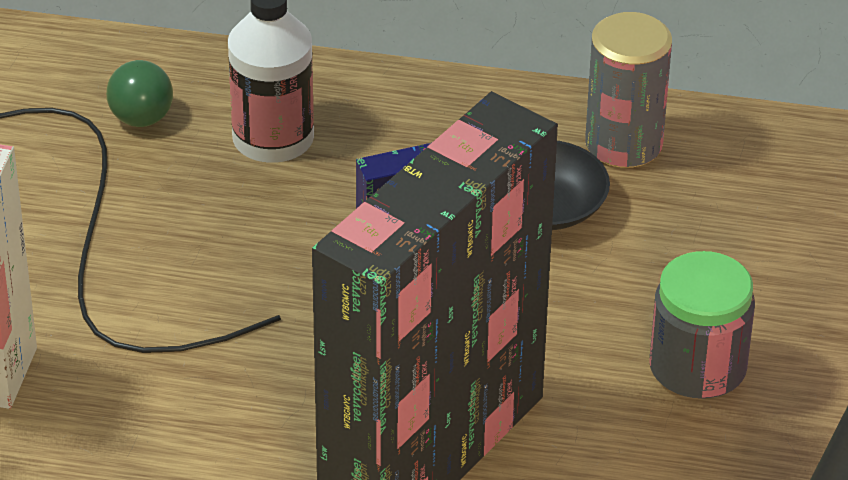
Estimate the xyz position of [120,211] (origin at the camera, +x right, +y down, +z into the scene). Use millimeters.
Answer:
(-251, -24, 2419)

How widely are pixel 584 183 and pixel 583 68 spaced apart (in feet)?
3.719

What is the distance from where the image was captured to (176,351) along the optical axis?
230.1 cm

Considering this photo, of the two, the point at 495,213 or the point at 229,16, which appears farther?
the point at 229,16

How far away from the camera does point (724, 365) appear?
88.28 inches

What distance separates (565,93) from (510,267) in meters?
0.449

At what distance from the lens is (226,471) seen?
2.211 m

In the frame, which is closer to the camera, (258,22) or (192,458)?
(192,458)

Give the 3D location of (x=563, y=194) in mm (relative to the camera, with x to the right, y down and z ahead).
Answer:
(116, -38, 2434)

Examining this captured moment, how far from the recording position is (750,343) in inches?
91.15

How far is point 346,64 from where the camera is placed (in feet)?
8.398

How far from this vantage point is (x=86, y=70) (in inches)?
100.40

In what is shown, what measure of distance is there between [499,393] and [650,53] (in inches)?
13.82

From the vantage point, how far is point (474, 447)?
2202mm

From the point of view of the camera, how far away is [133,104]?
2459 mm

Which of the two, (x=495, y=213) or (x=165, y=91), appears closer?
(x=495, y=213)

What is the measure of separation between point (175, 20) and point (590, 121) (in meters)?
1.259
